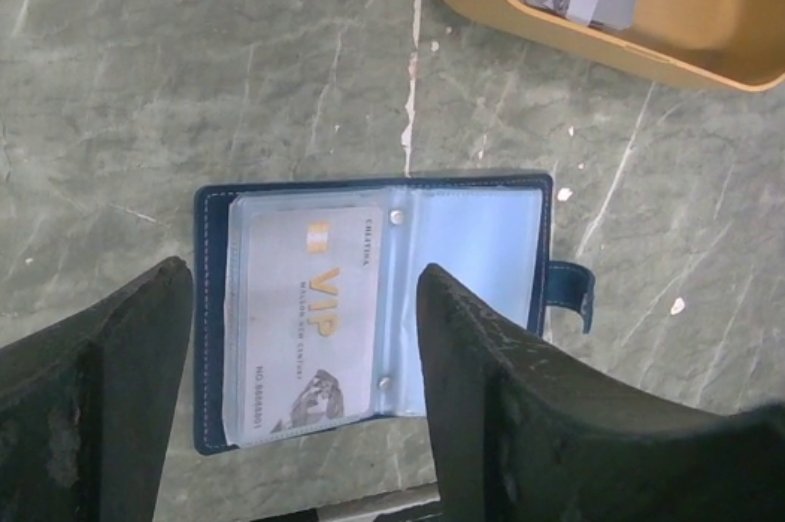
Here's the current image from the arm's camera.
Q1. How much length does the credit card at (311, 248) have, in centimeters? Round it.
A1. 9 cm

